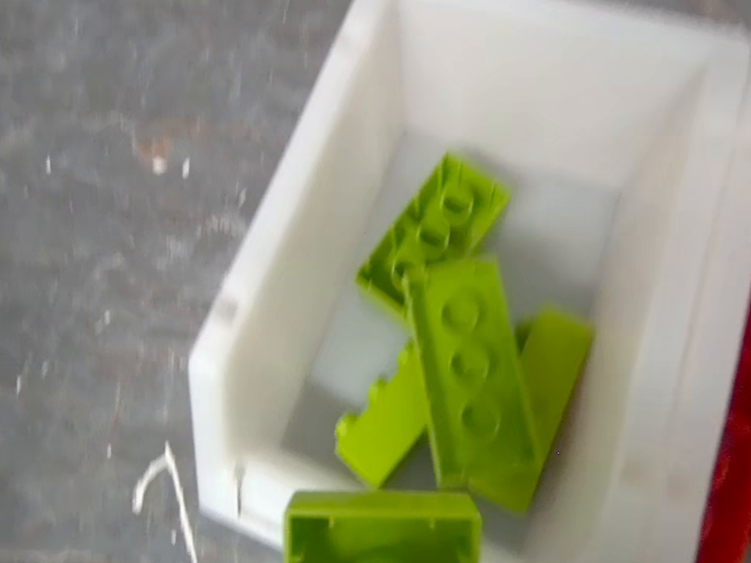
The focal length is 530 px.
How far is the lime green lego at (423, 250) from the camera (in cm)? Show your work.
Actual span ≈ 6.4 cm
Endpoints: (382, 305), (482, 173)
Span in the image = √((482 − 382)² + (305 − 173)²) = 166 px
Distance = focal length × actual span ÷ span in the image = 530 × 6.4 ÷ 166 = 20.4 cm
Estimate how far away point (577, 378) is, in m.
0.178
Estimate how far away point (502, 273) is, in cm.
22.0
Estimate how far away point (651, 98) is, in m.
0.173
